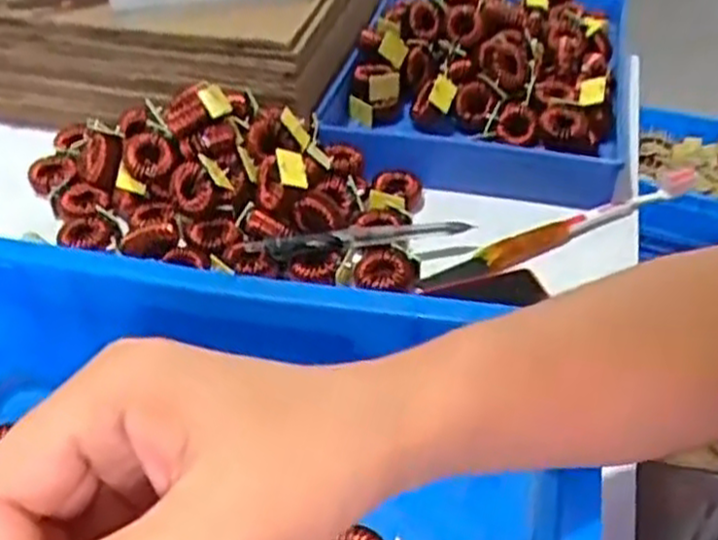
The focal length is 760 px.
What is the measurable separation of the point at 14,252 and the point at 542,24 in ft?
1.71

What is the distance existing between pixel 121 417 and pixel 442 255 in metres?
0.36

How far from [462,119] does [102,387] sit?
48.8 centimetres

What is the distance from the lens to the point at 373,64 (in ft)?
2.09

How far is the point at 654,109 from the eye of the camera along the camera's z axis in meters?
1.39

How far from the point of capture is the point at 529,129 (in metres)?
0.58

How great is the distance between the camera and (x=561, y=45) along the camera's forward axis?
0.64 meters

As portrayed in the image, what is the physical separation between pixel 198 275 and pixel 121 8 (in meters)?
0.29

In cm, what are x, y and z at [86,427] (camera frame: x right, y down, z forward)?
(-6.5, 3.8, 18.3)

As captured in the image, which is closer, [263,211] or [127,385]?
[127,385]

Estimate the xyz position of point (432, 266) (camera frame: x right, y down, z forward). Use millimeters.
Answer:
(49, -2, 499)

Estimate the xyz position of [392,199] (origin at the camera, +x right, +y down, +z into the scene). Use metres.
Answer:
(0.023, -0.048, 0.532)

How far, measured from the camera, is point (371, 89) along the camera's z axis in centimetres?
62.8

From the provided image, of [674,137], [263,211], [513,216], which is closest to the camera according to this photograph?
[263,211]

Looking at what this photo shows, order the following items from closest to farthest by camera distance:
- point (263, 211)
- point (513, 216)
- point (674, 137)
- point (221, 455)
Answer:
1. point (221, 455)
2. point (263, 211)
3. point (513, 216)
4. point (674, 137)

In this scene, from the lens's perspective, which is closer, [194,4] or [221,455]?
[221,455]

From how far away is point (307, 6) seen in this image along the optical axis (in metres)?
0.60

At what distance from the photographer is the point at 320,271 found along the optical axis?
487mm

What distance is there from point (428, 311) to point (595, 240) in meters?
0.23

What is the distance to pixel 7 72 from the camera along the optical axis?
1.980ft

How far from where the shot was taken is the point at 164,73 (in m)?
0.58

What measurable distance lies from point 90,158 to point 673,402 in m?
0.43

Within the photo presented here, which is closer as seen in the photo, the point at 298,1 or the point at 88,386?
the point at 88,386
